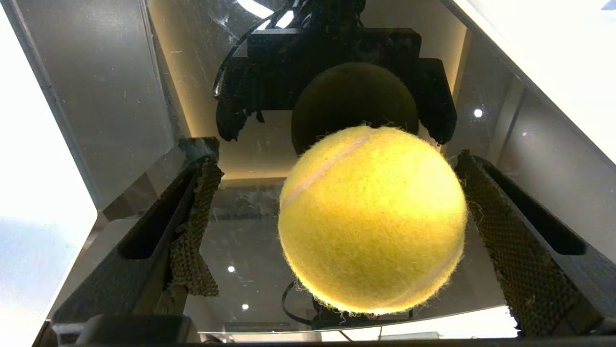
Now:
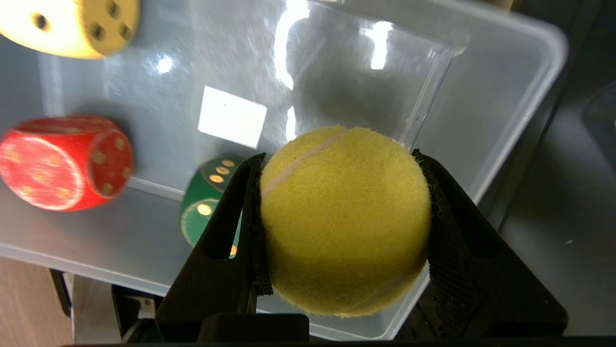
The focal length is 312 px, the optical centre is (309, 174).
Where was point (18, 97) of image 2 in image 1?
out of view
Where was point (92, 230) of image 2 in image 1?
out of view
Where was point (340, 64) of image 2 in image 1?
out of view
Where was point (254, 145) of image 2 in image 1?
out of view
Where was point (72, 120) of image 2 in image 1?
out of view
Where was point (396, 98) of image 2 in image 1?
out of view
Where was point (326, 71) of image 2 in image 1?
out of view
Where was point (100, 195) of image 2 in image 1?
out of view
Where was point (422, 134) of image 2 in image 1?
out of view
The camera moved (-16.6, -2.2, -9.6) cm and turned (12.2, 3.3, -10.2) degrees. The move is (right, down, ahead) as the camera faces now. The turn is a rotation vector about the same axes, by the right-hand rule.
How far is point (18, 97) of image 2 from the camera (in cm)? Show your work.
In image 1: out of view, so can't triangulate
Estimated depth: about 17.8 cm
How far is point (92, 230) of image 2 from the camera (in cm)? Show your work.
In image 1: out of view, so can't triangulate
Estimated depth: about 19.5 cm
